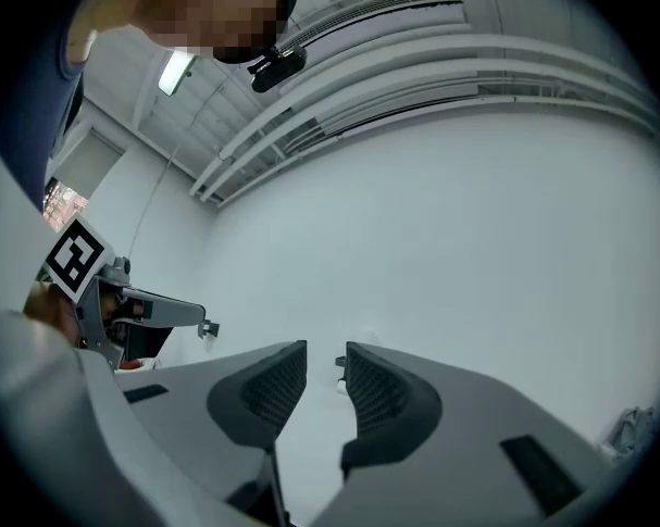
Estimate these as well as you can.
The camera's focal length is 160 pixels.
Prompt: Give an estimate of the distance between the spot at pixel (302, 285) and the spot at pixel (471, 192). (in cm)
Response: ~84.4 centimeters.

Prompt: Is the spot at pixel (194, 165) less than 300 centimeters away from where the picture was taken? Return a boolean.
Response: True

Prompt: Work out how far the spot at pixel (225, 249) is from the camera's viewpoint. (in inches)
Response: ~53.5 inches.

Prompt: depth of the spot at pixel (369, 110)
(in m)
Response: ~0.893 meters.

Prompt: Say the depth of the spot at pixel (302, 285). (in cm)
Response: ~75.8 centimeters.

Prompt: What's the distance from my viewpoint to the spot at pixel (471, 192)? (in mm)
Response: ~516 millimeters.

